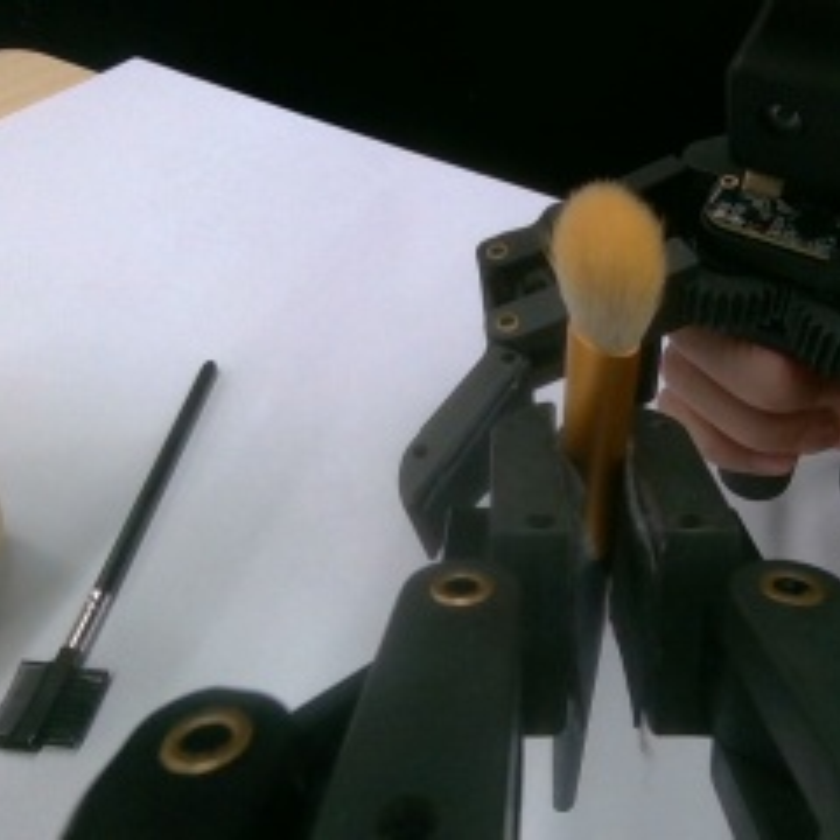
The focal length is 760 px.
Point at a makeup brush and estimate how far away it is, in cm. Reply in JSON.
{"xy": [607, 250], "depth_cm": 7.7}
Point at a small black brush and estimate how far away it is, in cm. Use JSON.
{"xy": [54, 694], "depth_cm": 21.7}
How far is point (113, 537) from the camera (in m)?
0.259
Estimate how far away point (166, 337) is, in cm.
33.2
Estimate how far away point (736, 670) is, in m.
0.068
